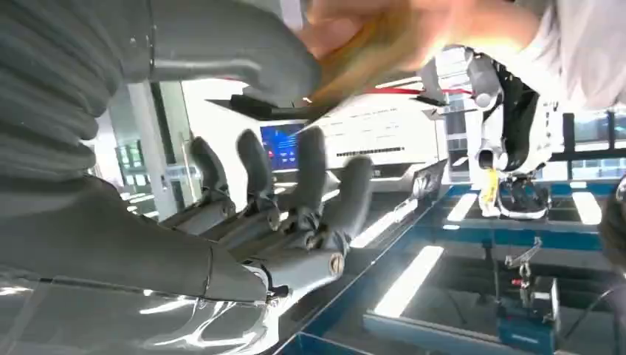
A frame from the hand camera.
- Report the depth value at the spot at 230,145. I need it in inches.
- ~133.7 in
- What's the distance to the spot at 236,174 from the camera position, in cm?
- ~343.9 cm
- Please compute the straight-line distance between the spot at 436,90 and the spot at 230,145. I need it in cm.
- ~215.5 cm
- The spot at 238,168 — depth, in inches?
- ~135.9 in
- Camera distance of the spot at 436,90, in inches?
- ~121.6 in
